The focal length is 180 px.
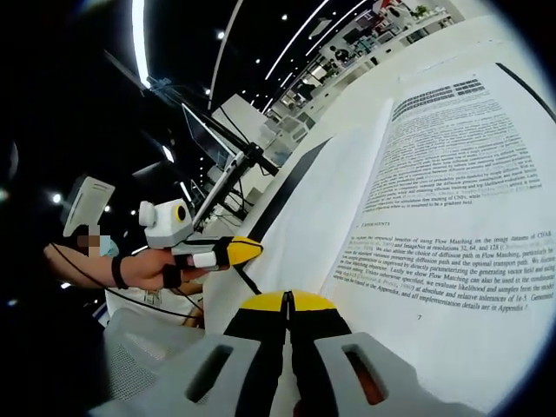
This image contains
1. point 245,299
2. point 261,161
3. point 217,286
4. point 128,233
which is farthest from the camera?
point 128,233

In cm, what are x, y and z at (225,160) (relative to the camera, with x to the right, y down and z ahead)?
(-19.3, -17.0, 56.1)

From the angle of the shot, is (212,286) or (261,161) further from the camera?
(261,161)

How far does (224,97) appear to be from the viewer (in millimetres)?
4108

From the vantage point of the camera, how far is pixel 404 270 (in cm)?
7.3

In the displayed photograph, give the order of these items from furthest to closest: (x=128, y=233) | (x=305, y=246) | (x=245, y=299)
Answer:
(x=128, y=233) → (x=245, y=299) → (x=305, y=246)

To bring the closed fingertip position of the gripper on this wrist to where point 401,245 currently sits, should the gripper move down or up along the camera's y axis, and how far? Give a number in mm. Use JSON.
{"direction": "up", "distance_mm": 44}

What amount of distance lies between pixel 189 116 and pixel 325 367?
24.47 inches

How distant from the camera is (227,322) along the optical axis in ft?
0.67

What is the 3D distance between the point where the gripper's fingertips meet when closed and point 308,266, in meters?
0.03

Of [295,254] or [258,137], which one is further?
[258,137]

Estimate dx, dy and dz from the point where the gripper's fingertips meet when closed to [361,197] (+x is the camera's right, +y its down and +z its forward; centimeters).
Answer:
(6.0, -7.4, 1.7)

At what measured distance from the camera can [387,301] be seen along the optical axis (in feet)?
0.23

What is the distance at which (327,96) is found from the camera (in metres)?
2.15

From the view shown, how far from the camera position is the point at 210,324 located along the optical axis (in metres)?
0.25

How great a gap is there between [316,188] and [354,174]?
7.0 cm

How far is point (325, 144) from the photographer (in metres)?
0.36

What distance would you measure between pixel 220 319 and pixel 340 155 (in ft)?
0.99

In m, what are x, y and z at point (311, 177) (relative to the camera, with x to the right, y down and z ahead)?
(0.043, -0.056, 0.291)

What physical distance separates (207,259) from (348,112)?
440 millimetres

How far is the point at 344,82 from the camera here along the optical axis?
209.0 centimetres

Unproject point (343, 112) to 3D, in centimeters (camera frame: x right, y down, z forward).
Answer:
(16.4, -27.8, 43.9)

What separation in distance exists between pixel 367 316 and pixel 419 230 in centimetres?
5.2

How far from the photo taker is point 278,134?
3.47m

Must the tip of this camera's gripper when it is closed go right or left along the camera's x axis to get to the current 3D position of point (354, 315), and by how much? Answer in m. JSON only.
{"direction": "right", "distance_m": 0.032}

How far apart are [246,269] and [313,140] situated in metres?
0.41

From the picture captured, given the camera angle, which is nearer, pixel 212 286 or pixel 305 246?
pixel 305 246
